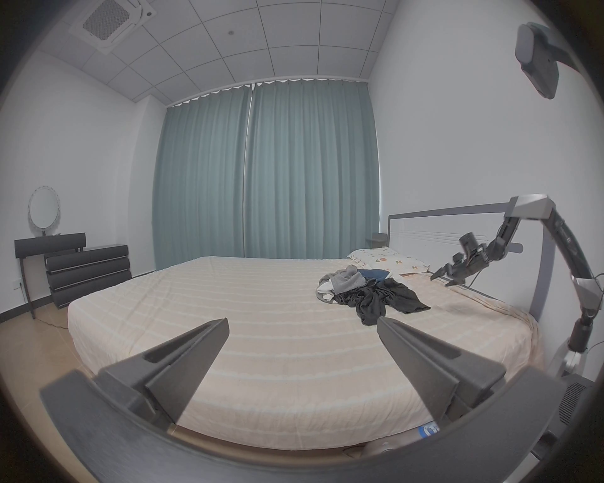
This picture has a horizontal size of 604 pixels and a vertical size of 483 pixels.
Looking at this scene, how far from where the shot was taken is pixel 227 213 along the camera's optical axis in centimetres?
198.8

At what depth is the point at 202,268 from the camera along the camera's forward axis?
1.19 m

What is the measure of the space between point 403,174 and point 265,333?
1648mm

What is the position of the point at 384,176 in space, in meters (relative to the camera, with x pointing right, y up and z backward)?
(0.974, 0.764, -1.716)

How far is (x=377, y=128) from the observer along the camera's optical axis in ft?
5.72

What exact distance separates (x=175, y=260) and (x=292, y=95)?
2.95 metres

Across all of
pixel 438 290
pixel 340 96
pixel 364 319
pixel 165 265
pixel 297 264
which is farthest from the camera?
pixel 165 265

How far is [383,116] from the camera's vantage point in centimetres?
152.5

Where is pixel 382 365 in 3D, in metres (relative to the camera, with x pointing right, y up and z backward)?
(0.198, -0.305, -0.315)

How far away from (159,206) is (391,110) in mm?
3367

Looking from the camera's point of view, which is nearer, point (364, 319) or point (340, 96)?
point (364, 319)

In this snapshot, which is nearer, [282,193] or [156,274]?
[156,274]

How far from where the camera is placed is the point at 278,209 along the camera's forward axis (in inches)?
77.30

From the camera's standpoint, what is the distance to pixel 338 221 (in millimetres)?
1956

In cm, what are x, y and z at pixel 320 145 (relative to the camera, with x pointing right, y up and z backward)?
(24.1, 120.8, -186.6)

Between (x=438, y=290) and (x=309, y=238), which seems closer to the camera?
(x=438, y=290)

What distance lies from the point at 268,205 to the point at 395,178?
146.8 centimetres

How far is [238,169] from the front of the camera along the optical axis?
192.9cm

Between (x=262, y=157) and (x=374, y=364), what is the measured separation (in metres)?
2.20

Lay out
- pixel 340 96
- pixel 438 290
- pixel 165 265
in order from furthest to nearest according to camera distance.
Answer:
pixel 165 265, pixel 340 96, pixel 438 290

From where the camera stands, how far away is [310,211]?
6.406 ft

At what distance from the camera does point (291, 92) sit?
1.79 m

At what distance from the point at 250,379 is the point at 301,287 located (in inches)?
23.46
